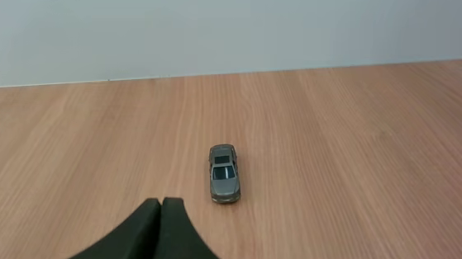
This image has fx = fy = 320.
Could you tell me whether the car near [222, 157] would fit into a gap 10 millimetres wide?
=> nope
